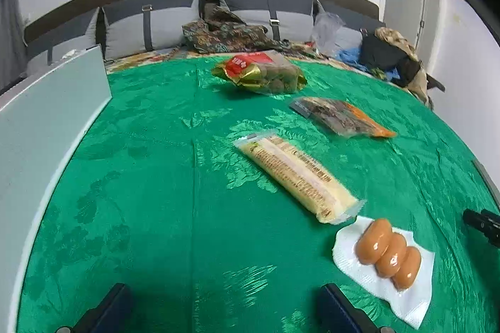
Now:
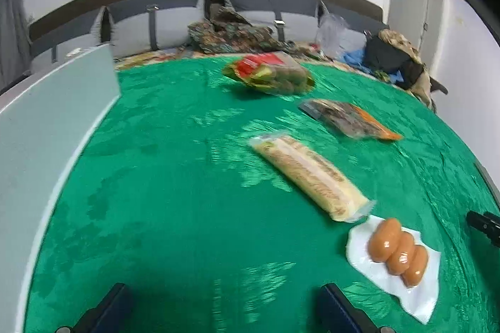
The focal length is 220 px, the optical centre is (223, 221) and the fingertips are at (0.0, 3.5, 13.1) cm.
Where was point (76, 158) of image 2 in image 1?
[67, 160]
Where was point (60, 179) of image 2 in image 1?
[51, 181]
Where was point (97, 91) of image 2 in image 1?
[91, 93]
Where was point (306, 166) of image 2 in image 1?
[292, 167]
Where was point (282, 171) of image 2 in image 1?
[268, 172]
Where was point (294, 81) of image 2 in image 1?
[284, 79]
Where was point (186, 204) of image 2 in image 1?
[171, 207]
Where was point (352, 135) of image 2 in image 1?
[342, 133]
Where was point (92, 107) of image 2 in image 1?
[84, 109]
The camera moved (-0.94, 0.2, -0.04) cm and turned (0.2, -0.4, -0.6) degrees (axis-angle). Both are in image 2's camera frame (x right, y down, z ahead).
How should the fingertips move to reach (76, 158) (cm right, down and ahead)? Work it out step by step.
Match in image 1: (67, 160)
Lens distortion: too large to triangulate
Estimated depth ≈ 17.7 cm
Right of the camera ≈ -14.7 cm
Down from the camera ≈ -6.4 cm
From the fingertips = (right, down, depth) − fingertips = (-14.7, -6.4, 17.7) − (0.0, 3.5, 13.1) = (-14.7, -9.9, 4.6) cm
Between the fingers? no
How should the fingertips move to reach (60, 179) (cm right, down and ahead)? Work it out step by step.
Match in image 1: (51, 181)
Lens distortion: too large to triangulate
Estimated depth ≈ 15.4 cm
Right of the camera ≈ -14.6 cm
Down from the camera ≈ -3.8 cm
From the fingertips = (right, down, depth) − fingertips = (-14.6, -3.8, 15.4) − (0.0, 3.5, 13.1) = (-14.6, -7.3, 2.3) cm
Between the fingers? no
